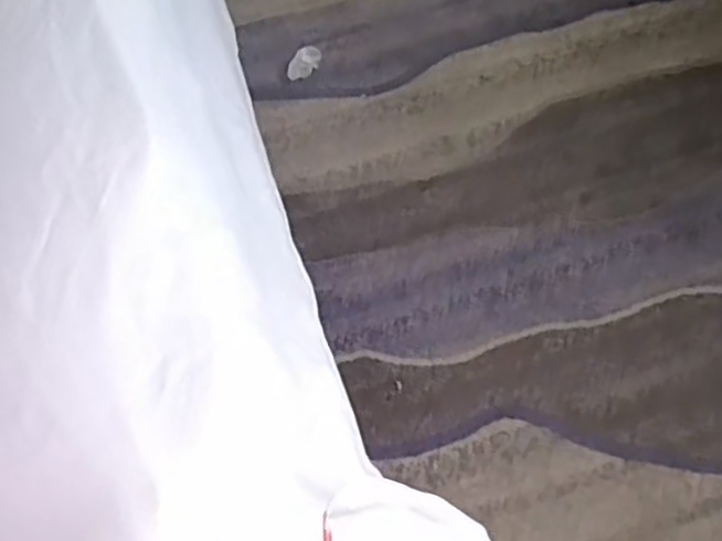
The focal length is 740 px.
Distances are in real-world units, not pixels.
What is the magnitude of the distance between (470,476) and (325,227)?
0.36m

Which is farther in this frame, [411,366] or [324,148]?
[324,148]

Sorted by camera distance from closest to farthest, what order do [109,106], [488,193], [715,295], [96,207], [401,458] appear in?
[96,207], [109,106], [401,458], [715,295], [488,193]

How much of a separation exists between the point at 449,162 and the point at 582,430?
1.286ft

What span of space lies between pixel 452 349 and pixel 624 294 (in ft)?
0.70

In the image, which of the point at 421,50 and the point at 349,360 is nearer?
the point at 349,360

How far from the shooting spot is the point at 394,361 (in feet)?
2.67

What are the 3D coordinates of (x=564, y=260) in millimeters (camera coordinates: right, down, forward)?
(244, -13, 888)

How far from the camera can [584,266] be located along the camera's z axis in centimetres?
88.0

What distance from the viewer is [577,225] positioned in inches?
36.01

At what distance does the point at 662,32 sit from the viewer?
1.13 m

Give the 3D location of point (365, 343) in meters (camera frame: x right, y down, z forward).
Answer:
(0.006, 0.082, 0.832)

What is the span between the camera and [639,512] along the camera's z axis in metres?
0.72

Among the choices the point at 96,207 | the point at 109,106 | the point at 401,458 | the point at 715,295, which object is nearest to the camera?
the point at 96,207

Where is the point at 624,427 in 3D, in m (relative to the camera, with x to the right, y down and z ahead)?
(0.274, 0.164, 0.770)

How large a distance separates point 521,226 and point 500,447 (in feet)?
0.95

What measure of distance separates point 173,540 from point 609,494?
624 millimetres

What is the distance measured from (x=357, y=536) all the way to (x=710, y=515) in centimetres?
42.8

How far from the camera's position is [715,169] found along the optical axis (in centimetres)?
95.0

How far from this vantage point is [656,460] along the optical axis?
29.72 inches

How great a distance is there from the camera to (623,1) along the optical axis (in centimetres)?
117.4

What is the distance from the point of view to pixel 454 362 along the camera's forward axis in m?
0.81

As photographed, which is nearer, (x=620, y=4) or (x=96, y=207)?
(x=96, y=207)
